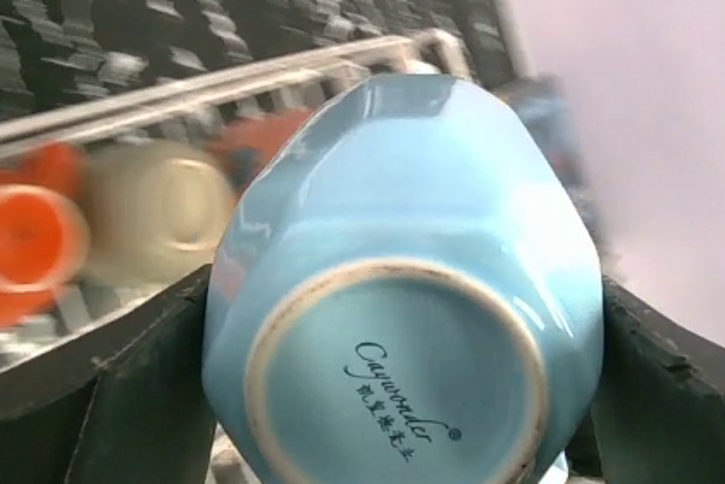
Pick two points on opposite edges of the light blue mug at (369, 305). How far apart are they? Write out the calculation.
Physical span ~ 6.6 cm
Edge pixels: (207, 305), (600, 305)
Span in the image = 600 - 207 = 393 px
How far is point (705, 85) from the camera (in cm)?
71.3
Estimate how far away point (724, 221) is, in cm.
74.7
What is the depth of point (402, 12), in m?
0.59
